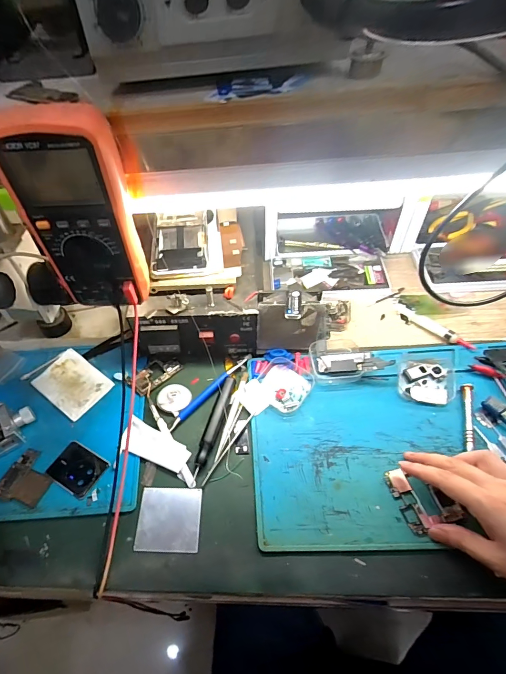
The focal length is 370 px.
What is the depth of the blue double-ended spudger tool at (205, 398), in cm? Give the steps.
Edges: (171, 426), (250, 356)
True span across the line of sight ~ 13.8 cm
Span in the image = sqrt((250 - 171)**2 + (426 - 356)**2) = 106 px
Depth = focal length * true span / span in the image = 370 * 13.8 / 106 = 48.2 cm
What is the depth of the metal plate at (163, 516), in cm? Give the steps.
Edges: (137, 521), (200, 521)
True span across the line of sight ~ 6.8 cm
Span in the image = 200 - 137 = 63 px
Depth = focal length * true span / span in the image = 370 * 6.8 / 63 = 39.9 cm
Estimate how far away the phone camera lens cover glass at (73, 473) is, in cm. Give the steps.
Edges: (92, 452), (63, 487)
True span across the line of sight ~ 5.5 cm
Span in the image = sqrt((92 - 63)**2 + (487 - 452)**2) = 45 px
Depth = focal length * true span / span in the image = 370 * 5.5 / 45 = 45.2 cm
